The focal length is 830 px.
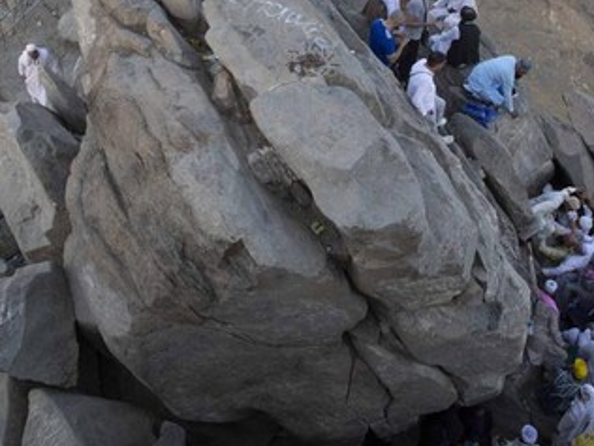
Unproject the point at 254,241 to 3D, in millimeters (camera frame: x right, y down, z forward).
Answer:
(-423, 185, 8364)

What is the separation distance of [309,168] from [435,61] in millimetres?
4705

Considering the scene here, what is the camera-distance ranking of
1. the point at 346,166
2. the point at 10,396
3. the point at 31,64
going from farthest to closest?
the point at 31,64 → the point at 10,396 → the point at 346,166

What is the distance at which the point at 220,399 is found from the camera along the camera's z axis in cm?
992

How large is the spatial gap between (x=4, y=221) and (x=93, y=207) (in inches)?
112

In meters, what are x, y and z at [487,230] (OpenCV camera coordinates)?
(2.26, 0.09, 9.90)

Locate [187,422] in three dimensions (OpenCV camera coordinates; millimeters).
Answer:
(-1365, 2469, 10464)

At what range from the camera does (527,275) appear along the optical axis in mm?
11667

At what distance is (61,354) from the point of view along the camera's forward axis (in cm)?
981

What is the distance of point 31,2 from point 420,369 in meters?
13.9

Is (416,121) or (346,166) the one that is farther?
(416,121)

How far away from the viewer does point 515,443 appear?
1043 cm

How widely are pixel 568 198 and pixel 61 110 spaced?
8.05 m

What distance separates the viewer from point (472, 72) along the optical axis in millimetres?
13855

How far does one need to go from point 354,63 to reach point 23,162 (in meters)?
4.58

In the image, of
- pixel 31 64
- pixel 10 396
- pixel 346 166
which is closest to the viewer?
pixel 346 166

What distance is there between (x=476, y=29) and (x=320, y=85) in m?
6.75

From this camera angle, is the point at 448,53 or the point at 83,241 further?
the point at 448,53

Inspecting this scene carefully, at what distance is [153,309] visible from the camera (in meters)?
9.02

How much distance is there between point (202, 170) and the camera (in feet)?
28.5

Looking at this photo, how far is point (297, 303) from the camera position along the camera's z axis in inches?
349

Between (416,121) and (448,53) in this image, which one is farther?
(448,53)

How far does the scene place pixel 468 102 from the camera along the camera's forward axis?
13.9 metres
